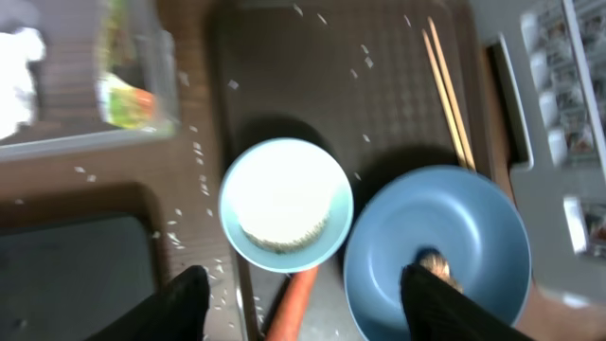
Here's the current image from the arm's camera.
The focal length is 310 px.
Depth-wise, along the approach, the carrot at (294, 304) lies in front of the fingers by 0.145 meters.
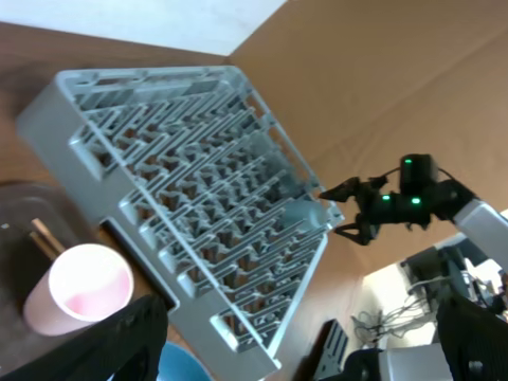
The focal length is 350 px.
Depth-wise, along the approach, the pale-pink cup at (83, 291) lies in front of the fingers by 0.201 meters.
